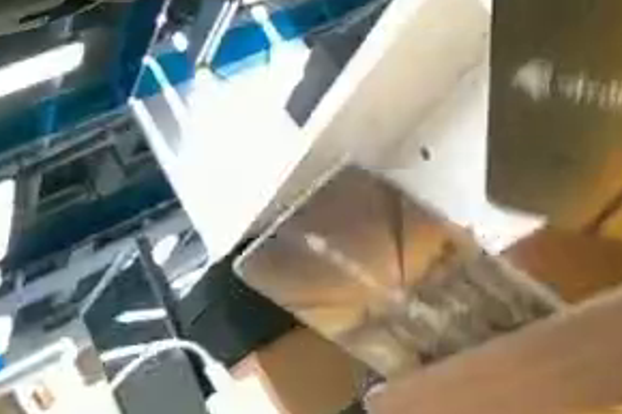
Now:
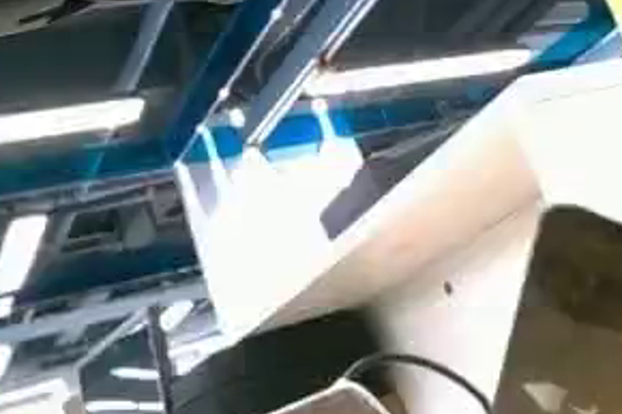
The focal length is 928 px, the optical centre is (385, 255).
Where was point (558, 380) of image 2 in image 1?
[544, 54]
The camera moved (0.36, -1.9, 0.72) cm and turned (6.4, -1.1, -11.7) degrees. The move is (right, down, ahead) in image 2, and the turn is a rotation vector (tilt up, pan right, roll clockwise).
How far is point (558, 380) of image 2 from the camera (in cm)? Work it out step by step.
Same point in image 1: (544, 54)
Lens distortion: small
Without the rotation = (544, 54) rotated by (-6.4, 1.1, 11.7) degrees = (586, 197)
Disparity in y = 197 - 380 = -183 px
Pixels from centre = 197 - 255 = -58 px
Depth = (focal length × move down - pixels from centre × move ahead) / disparity = (928 × (-1.9) - (-58) × 0.72) / (-183) = (-1763.2 - (-41.76)) / (-183) = -1721.44 / (-183) = 9.4 cm
